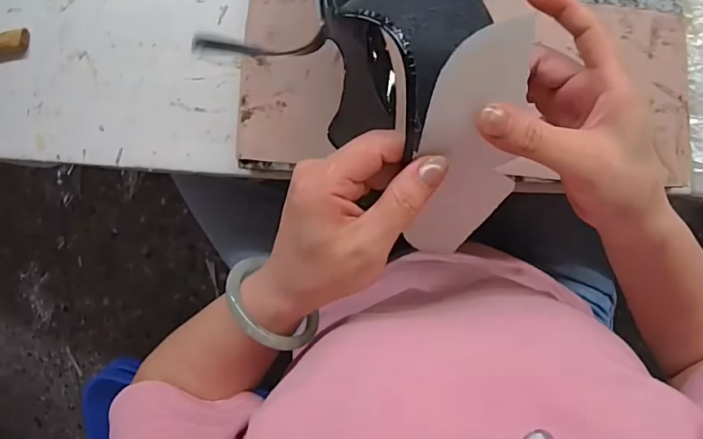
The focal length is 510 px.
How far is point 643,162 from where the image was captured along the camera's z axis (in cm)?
22.4

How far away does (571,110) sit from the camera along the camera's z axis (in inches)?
10.11

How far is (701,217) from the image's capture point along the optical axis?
1012 mm

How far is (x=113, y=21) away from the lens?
46.1cm

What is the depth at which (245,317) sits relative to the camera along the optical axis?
30.2 centimetres

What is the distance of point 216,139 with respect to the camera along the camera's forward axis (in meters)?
0.452

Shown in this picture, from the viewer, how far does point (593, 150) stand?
222 mm

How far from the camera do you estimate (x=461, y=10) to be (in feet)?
0.763
